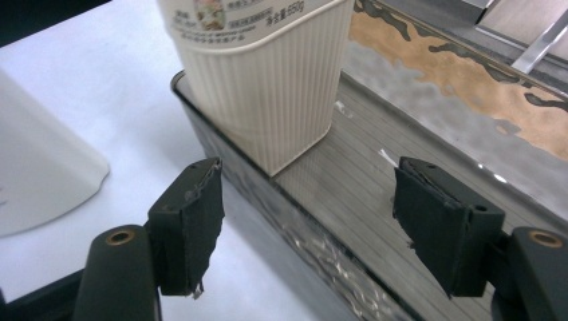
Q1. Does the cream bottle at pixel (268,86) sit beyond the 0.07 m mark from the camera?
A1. yes

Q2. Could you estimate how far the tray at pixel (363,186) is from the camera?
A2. 0.212 m

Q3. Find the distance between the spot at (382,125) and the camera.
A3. 0.241 m

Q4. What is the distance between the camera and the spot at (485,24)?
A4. 1.289 m

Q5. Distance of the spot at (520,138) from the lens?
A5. 0.187 m

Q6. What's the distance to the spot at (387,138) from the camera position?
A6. 0.234 m

